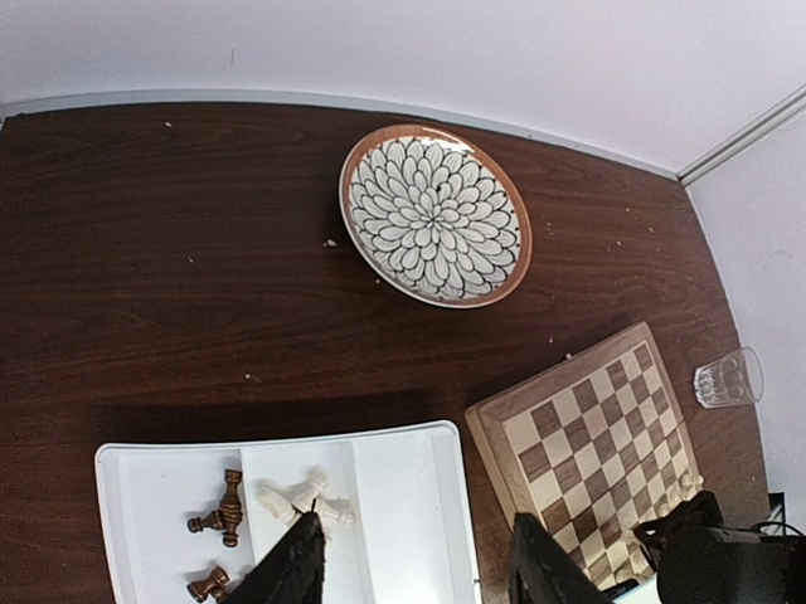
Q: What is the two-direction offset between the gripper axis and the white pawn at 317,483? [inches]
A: 3.0 inches to the left; 6.0 inches down
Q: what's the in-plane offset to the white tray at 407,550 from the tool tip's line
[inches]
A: 0.3 inches to the left; 8.6 inches down
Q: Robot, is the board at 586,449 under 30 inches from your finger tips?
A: Yep
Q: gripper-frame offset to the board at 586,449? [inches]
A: 6.6 inches to the right; 7.8 inches down; 9.3 inches forward
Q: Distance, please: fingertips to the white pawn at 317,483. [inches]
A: 9.1 inches
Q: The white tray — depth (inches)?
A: 12.3 inches
